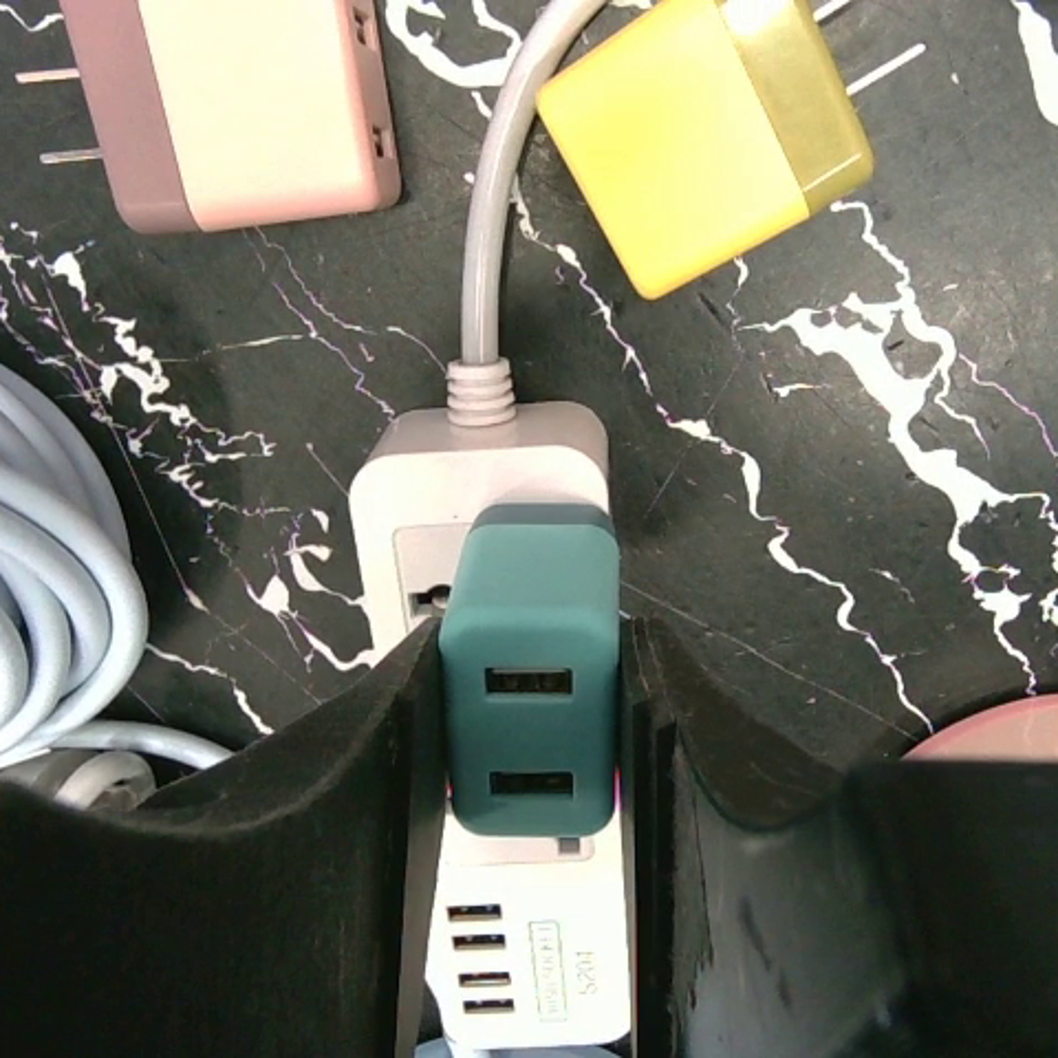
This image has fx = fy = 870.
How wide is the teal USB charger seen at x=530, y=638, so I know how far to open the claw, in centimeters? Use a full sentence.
Side to side, the width of the teal USB charger seen at x=530, y=638 is about 2.5cm.
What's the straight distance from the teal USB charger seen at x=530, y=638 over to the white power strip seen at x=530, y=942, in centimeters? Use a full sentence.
Taking depth into account, the teal USB charger seen at x=530, y=638 and the white power strip seen at x=530, y=942 are 11.5cm apart.
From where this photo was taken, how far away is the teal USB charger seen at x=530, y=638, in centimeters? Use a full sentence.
Looking through the camera, the teal USB charger seen at x=530, y=638 is about 12.4cm away.
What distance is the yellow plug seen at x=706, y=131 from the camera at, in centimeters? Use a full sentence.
From the lens, the yellow plug seen at x=706, y=131 is about 13.9cm away.
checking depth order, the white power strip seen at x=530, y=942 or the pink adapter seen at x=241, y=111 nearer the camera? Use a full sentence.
Comparing the white power strip seen at x=530, y=942 and the pink adapter seen at x=241, y=111, the smaller distance from the camera belongs to the pink adapter.
